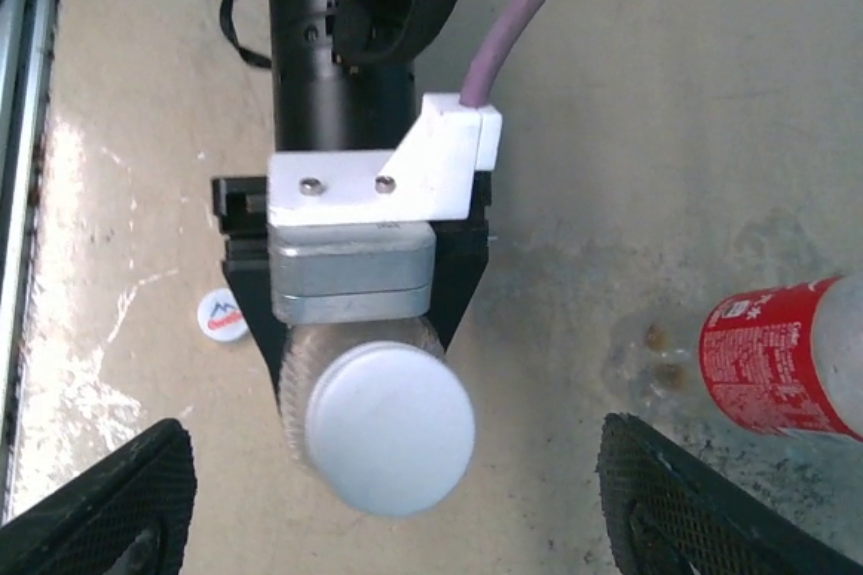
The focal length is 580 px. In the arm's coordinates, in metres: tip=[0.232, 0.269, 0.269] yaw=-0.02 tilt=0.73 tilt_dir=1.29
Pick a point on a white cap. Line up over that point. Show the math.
White cap: pixel (391, 427)
Spot straight below the gripper: (361, 426)
Gap right in the picture ≈ 0.007 m
Gap up in the picture ≈ 0.000 m
Picture right, in the arm's axes = (cos(yaw), sin(yaw)) = (cos(-0.02), sin(-0.02)) = (1.000, -0.020)
Picture up, in the arm's axes = (-sin(yaw), cos(yaw)) = (0.020, 1.000)
Move = gap right * picture right + gap up * picture up = 0.007 * (1.000, -0.020) + 0.000 * (0.020, 1.000) = (0.007, 0.000) m
New position = tip + move = (0.232, 0.269) + (0.007, 0.000) = (0.239, 0.269) m
Distance to move = sqrt(0.007^2 + 0.000^2) = 0.007 m
Lined up already (within 0.02 m)? 0.007 < 0.02, so yes
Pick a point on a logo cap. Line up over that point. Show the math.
Logo cap: pixel (222, 315)
Spot straight below the gripper: (361, 426)
Gap right in the picture ≈ -0.049 m
Gap up in the picture ≈ 0.046 m
Picture right, in the arm's axes = (cos(yaw), sin(yaw)) = (cos(-0.02), sin(-0.02)) = (1.000, -0.020)
Picture up, in the arm's axes = (-sin(yaw), cos(yaw)) = (0.020, 1.000)
Move = gap right * picture right + gap up * picture up = -0.049 * (1.000, -0.020) + 0.046 * (0.020, 1.000) = (-0.048, 0.047) m
New position = tip + move = (0.232, 0.269) + (-0.048, 0.047) = (0.184, 0.316) m
Distance to move = sqrt((-0.048)^2 + 0.047^2) = 0.067 m
Lined up already (within 0.02 m)? 0.067 >= 0.02, so no
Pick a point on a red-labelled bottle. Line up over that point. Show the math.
Red-labelled bottle: pixel (782, 360)
Spot straight below the gripper: (361, 426)
Gap right in the picture ≈ 0.185 m
Gap up in the picture ≈ 0.016 m
Picture right, in the arm's axes = (cos(yaw), sin(yaw)) = (cos(-0.02), sin(-0.02)) = (1.000, -0.020)
Picture up, in the arm's axes = (-sin(yaw), cos(yaw)) = (0.020, 1.000)
Move = gap right * picture right + gap up * picture up = 0.185 * (1.000, -0.020) + 0.016 * (0.020, 1.000) = (0.185, 0.012) m
New position = tip + move = (0.232, 0.269) + (0.185, 0.012) = (0.417, 0.281) m
Distance to move = sqrt(0.185^2 + 0.012^2) = 0.185 m
Lined up already (within 0.02 m)? 0.185 >= 0.02, so no
